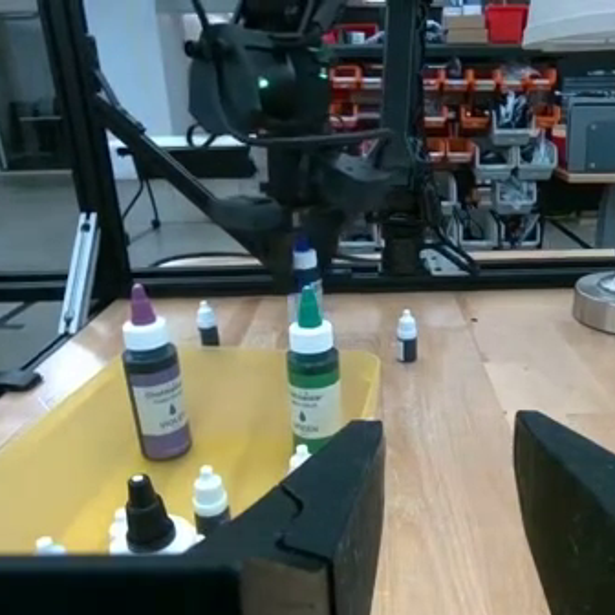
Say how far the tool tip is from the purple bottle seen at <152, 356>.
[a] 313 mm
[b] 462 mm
[a]
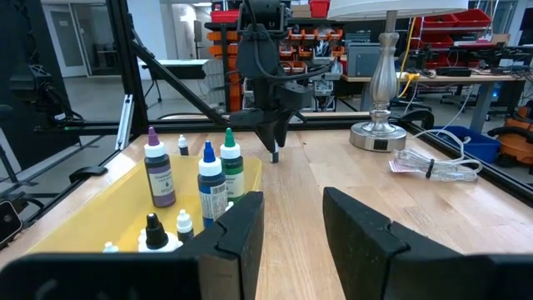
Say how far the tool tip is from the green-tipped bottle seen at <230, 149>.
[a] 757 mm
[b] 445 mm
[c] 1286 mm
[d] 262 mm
[d]
